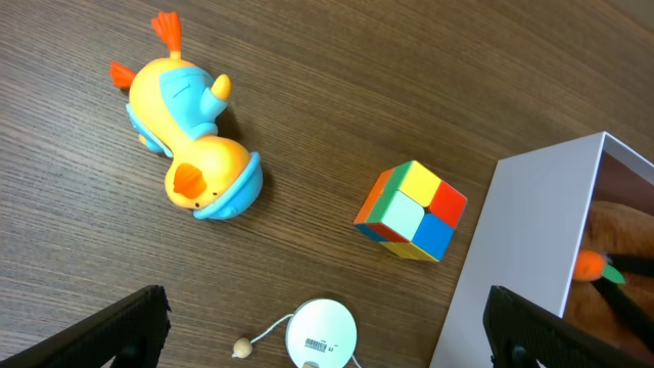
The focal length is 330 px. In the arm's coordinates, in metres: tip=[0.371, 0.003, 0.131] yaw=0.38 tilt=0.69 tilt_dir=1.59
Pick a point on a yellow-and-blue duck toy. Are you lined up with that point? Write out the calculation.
Yellow-and-blue duck toy: at (194, 133)
Going straight down, the gripper lands at: (268, 267)
Offset right in the picture ~ -0.051 m
Offset up in the picture ~ 0.078 m
Picture right, in the arm's axes = (cos(yaw), sin(yaw)) = (cos(0.38), sin(0.38)) = (0.929, 0.371)
Picture up, in the arm's axes = (-sin(yaw), cos(yaw)) = (-0.371, 0.929)
Move = offset right * picture right + offset up * picture up = -0.051 * (0.929, 0.371) + 0.078 * (-0.371, 0.929) = (-0.076, 0.054) m
Target = tip + move = (0.371, 0.003) + (-0.076, 0.054) = (0.295, 0.057) m
Length of the move = sqrt((-0.076)**2 + 0.054**2) = 0.093 m
Lined up (within 0.02 m)? 0.093 >= 0.02, so no
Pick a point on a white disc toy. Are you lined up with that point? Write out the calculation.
White disc toy: at (322, 332)
Going straight down, the gripper lands at: (268, 267)
Offset right in the picture ~ 0.036 m
Offset up in the picture ~ -0.044 m
Picture right, in the arm's axes = (cos(yaw), sin(yaw)) = (cos(0.38), sin(0.38)) = (0.929, 0.371)
Picture up, in the arm's axes = (-sin(yaw), cos(yaw)) = (-0.371, 0.929)
Move = offset right * picture right + offset up * picture up = 0.036 * (0.929, 0.371) + (-0.044) * (-0.371, 0.929) = (0.050, -0.028) m
Target = tip + move = (0.371, 0.003) + (0.050, -0.028) = (0.421, -0.025) m
Length of the move = sqrt(0.050**2 + (-0.028)**2) = 0.057 m
Lined up (within 0.02 m)? 0.057 >= 0.02, so no
